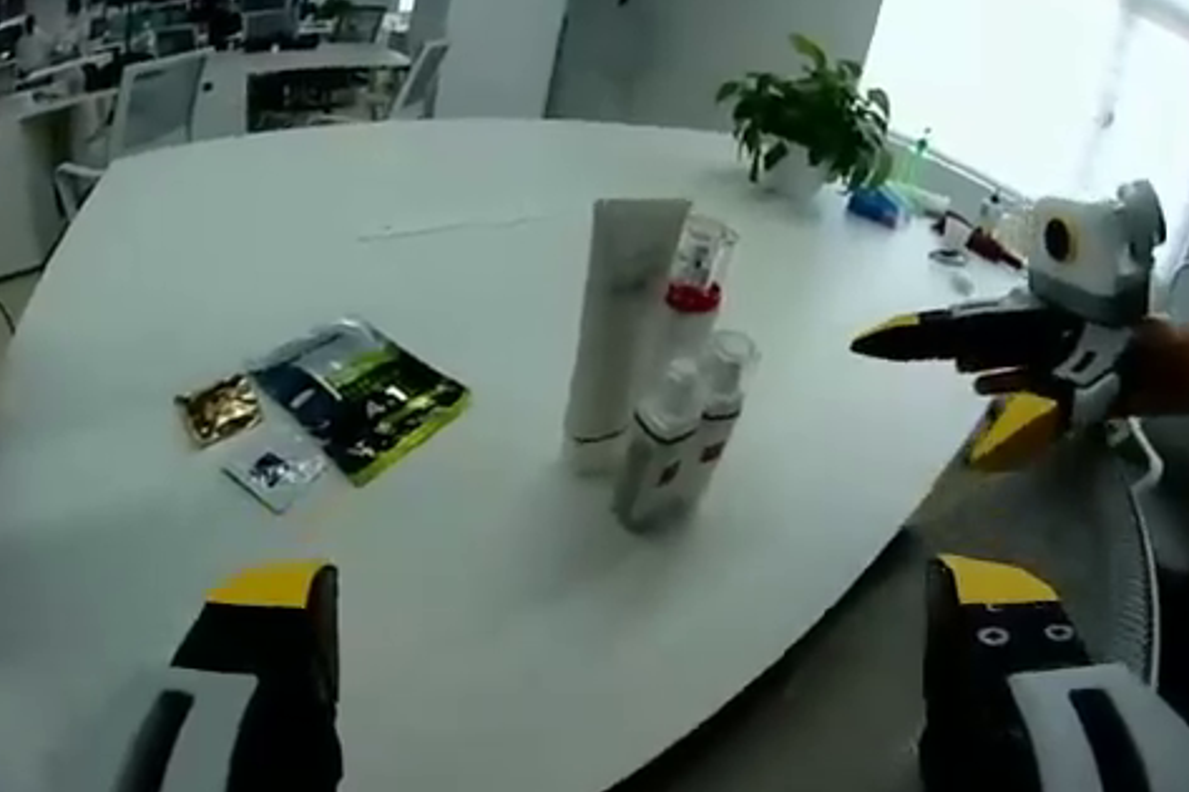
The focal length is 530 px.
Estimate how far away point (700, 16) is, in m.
2.791
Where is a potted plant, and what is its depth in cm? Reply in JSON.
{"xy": [810, 126], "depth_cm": 96.4}
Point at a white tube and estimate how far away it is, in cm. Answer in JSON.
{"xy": [632, 237], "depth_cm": 26.2}
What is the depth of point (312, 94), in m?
2.860
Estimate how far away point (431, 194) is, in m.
0.702
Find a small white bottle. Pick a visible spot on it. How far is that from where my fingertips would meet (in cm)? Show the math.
Where the fingertips would meet: at (623, 530), depth: about 12.4 cm
Small white bottle: at (649, 491), depth: about 29.2 cm
Forward = object depth - fingertip depth = 29.2 - 12.4 = 16.8 cm
Right of the fingertips: about 1.2 cm
Down from the fingertips: about 4.4 cm
Total distance = sqrt(forward^2 + right^2 + down^2) = sqrt(16.8^2 + 1.2^2 + 4.4^2) = 17.4 cm
